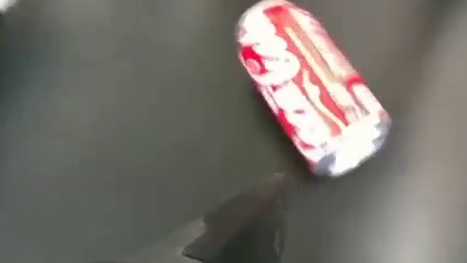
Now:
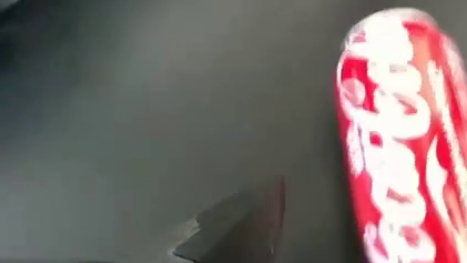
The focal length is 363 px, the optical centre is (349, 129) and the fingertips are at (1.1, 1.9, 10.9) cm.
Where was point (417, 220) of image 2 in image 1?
[315, 120]
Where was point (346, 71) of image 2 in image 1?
[244, 56]
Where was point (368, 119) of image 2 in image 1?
[267, 77]
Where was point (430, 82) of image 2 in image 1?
[292, 40]
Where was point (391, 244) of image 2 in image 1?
[307, 140]
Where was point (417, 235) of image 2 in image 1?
[318, 127]
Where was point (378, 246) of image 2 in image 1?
[302, 145]
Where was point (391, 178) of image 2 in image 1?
[291, 104]
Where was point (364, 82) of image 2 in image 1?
[254, 58]
